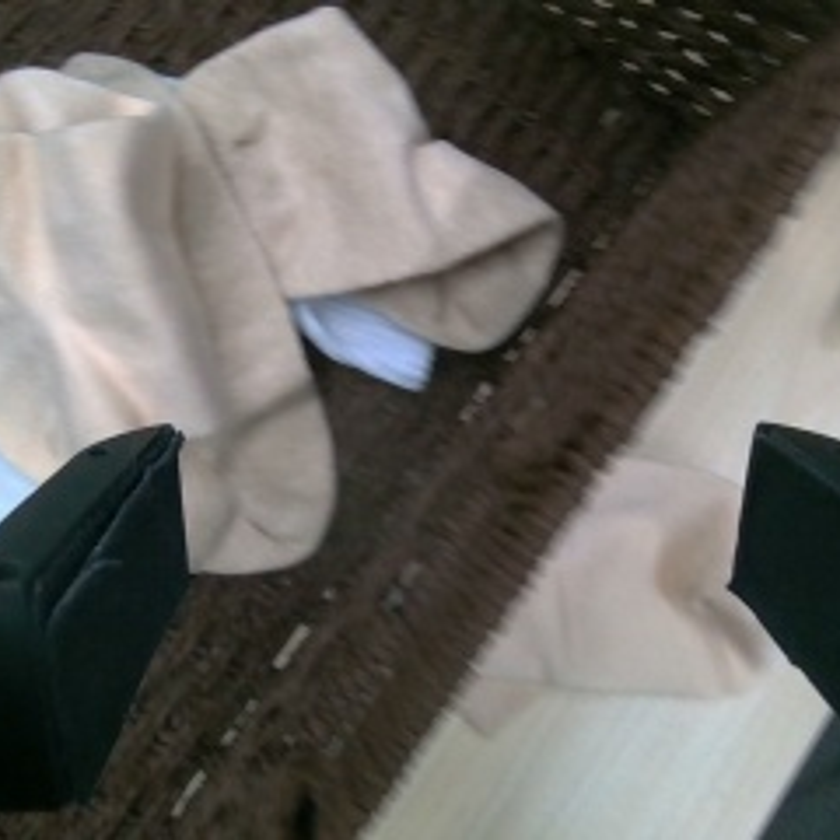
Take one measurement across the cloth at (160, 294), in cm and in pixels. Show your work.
Actual size ≈ 15.7 cm
Edges: (12, 458), (377, 57)
Apparent size = √((377 − 12)² + (458 − 57)²) = 542 px
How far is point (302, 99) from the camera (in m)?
0.225
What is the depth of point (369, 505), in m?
0.244
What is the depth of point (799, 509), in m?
0.084
